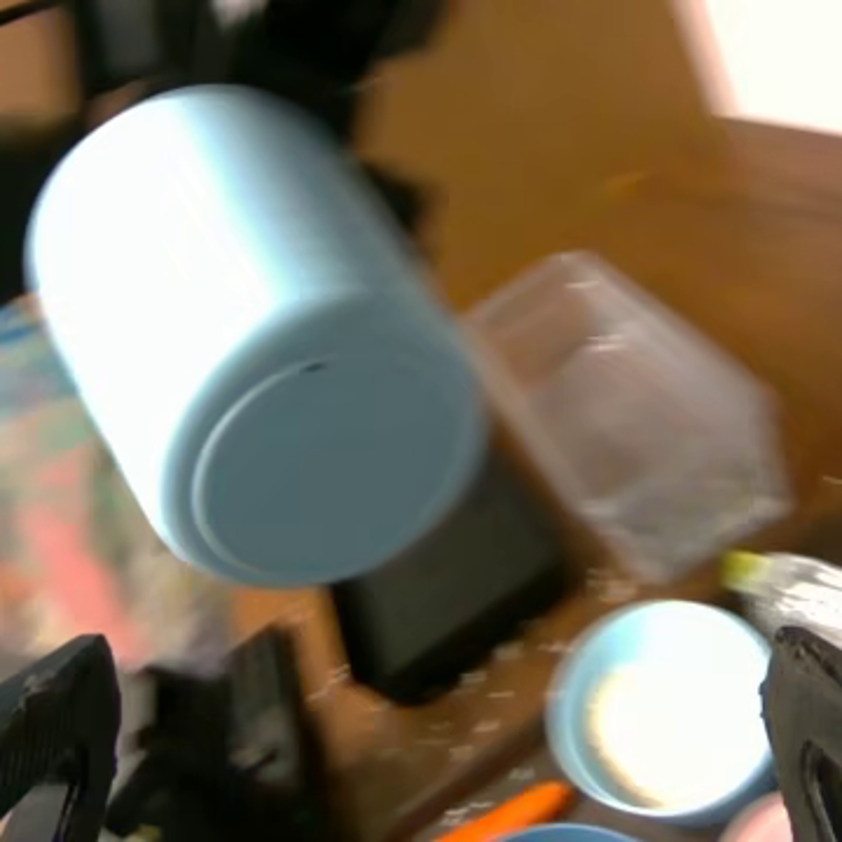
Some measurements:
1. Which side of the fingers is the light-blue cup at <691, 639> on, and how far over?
14.1 centimetres to the right
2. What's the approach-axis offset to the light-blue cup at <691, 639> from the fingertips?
27.1 centimetres
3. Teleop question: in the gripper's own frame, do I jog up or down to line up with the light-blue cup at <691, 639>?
down
